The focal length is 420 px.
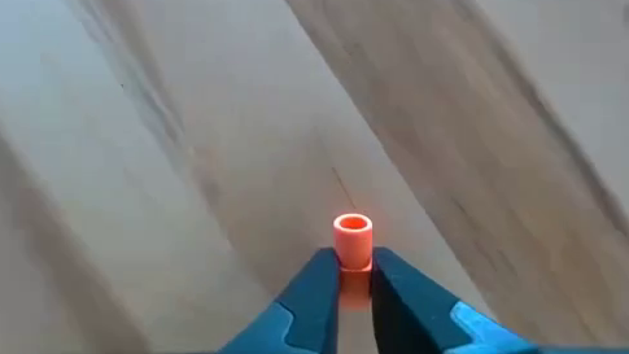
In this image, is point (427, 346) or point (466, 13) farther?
point (466, 13)

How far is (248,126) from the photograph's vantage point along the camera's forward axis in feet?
0.386

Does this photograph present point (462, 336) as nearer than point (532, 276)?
Yes

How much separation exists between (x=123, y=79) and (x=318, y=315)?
9.0cm

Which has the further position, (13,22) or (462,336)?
(13,22)

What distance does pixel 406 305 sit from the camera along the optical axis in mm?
72

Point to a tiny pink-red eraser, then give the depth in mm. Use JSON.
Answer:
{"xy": [352, 235], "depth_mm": 100}

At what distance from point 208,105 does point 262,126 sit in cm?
1.6

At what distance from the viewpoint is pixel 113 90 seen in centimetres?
12.0

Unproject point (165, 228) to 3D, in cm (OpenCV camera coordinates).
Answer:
(-4.2, 1.5, 12.0)

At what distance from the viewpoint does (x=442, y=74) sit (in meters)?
0.114

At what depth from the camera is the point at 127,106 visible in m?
0.119

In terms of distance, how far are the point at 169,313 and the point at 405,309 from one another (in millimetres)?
77

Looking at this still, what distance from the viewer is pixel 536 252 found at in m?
0.113

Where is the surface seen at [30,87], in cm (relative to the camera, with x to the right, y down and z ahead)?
(-8.1, -2.6, 12.1)

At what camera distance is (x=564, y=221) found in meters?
0.112

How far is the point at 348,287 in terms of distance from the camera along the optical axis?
0.342 feet

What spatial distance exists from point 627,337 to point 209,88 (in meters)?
0.134
